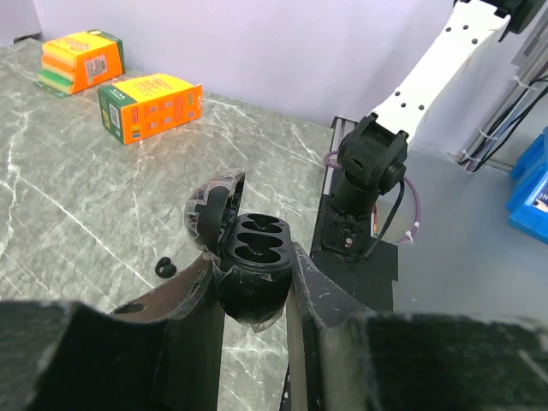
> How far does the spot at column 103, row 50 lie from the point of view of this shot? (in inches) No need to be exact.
roughly 25 in
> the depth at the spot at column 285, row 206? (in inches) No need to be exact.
roughly 20 in
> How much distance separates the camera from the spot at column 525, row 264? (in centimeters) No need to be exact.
roughly 53 cm
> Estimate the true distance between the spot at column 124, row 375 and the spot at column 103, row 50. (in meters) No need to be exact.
roughly 0.73 m
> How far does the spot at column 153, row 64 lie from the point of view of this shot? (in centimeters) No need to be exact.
roughly 76 cm
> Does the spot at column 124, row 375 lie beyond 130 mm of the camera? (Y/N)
N
